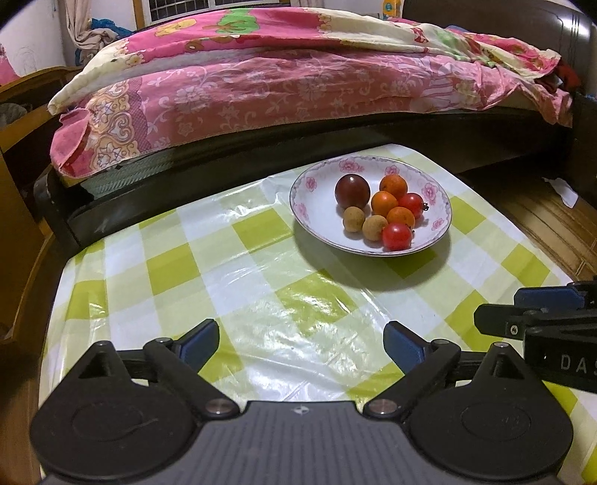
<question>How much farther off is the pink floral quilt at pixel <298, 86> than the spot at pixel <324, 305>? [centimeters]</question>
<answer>8.1 cm</answer>
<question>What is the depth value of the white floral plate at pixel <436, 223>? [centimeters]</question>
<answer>27.1 cm</answer>
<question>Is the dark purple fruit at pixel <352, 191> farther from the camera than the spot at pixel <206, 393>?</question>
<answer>yes</answer>
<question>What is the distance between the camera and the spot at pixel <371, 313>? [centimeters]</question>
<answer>23.4 cm</answer>
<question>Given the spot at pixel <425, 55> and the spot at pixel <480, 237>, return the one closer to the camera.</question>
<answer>the spot at pixel <480, 237></answer>
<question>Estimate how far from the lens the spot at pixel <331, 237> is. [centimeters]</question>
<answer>28.4 cm</answer>
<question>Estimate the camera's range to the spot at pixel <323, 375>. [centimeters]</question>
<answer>19.8 cm</answer>
